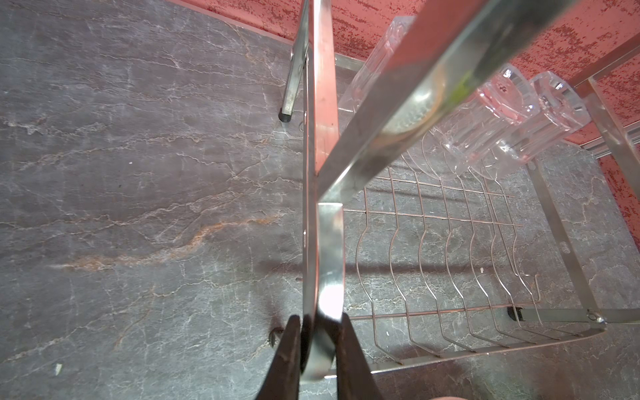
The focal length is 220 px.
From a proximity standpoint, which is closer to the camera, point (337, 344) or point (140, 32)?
point (337, 344)

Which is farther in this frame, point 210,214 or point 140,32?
point 140,32

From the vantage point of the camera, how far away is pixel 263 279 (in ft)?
0.703

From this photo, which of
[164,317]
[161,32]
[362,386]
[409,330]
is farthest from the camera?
[161,32]

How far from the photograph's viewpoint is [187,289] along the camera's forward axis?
0.631 ft

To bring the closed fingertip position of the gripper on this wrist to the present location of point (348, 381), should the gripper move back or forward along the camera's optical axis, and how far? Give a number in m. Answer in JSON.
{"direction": "back", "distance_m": 0.031}

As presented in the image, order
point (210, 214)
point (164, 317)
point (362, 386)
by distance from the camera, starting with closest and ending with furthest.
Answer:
1. point (362, 386)
2. point (164, 317)
3. point (210, 214)

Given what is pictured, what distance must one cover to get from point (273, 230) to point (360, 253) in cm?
10.1

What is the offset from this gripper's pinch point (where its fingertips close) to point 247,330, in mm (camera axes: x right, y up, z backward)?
(-60, -56, -103)

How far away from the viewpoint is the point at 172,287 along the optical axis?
7.47 inches

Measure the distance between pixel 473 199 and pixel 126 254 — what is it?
43.4cm

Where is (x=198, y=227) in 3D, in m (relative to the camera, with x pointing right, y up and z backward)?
(-0.111, -0.026, -0.211)

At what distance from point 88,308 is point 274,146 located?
0.206 m

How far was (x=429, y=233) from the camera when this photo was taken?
11.72 inches

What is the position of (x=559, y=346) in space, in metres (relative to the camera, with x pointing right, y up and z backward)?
(0.330, -0.188, -0.306)

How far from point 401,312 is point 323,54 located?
246mm

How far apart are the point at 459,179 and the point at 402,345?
0.809 ft

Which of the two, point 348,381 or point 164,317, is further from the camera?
point 164,317

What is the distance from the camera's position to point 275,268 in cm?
22.1

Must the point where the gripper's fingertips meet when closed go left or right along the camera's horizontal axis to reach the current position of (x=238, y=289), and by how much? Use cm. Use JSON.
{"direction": "left", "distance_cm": 7.1}

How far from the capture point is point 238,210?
22.8 centimetres

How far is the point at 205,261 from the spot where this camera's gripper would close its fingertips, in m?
0.149

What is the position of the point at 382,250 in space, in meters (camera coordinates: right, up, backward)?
(0.077, -0.057, -0.266)

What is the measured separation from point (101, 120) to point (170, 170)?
76 millimetres

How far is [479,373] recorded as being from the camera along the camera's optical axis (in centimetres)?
25.5

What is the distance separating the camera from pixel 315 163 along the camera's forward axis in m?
0.091

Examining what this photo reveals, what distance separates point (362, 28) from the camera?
340 millimetres
